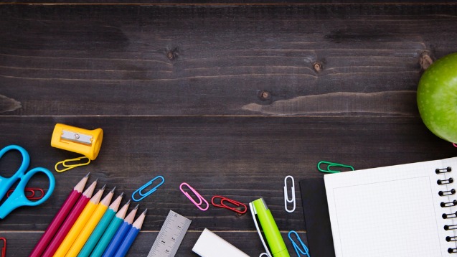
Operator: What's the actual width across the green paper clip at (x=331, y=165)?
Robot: About 0.8 cm across.
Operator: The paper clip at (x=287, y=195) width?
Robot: Maybe 0.9 cm.
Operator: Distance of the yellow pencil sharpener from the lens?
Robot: That's 56.4 cm.
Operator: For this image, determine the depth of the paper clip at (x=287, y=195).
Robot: Roughly 57.4 cm.
